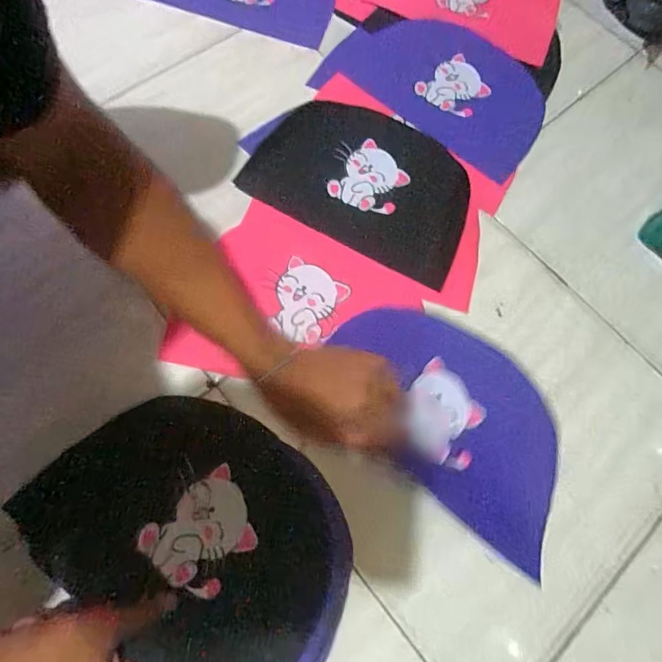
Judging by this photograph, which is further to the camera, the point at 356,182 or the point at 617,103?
the point at 617,103

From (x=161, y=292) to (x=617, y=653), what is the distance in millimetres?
528

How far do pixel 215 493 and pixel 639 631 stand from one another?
42.3 centimetres

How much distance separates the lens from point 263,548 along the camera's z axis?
459 millimetres

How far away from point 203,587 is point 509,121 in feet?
2.18

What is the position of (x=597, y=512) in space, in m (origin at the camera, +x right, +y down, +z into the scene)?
(0.264, 0.176, 0.488)

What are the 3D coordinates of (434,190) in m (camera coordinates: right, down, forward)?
(0.131, -0.184, 0.573)

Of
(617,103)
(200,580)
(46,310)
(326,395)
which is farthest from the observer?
(617,103)

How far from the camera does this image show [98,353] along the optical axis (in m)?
0.55

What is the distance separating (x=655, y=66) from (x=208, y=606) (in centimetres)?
92.7

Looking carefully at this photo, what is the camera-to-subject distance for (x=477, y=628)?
1.503 ft

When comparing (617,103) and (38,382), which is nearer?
(38,382)

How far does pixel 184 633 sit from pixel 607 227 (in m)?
0.64

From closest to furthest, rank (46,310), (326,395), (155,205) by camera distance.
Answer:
(155,205) → (326,395) → (46,310)

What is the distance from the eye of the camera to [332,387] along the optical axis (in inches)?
15.16

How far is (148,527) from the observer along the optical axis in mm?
442

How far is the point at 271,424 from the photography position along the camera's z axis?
489 mm

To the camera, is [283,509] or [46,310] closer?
[283,509]

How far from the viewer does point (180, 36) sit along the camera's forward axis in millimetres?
621

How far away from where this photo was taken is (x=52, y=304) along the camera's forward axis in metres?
0.53

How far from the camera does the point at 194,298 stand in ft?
1.17

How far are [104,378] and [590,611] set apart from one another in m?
0.56

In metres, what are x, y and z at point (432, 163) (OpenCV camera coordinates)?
(0.132, -0.224, 0.583)
